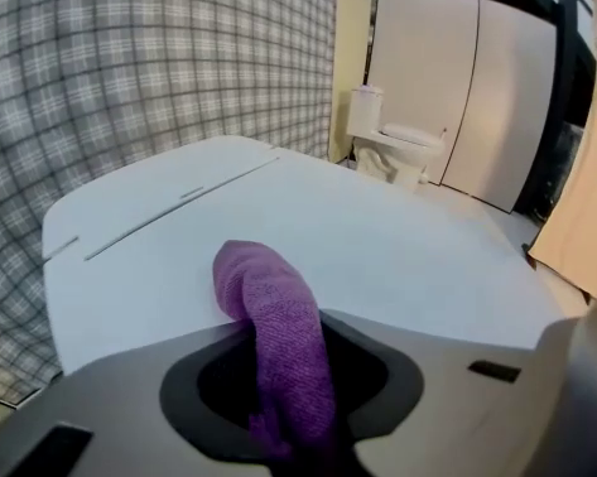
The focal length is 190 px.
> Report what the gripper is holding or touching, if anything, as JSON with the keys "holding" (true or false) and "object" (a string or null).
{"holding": true, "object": "purple cloth"}
> Depth to the surface at (x=298, y=163), please. Answer in meters. Answer in a sentence.
The surface at (x=298, y=163) sits about 0.278 m away.
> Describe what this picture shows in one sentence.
A gripper holds a bunched purple cloth over a white surface beside grey plaid fabric or wall covering, with a white toilet and pale panels in the background.
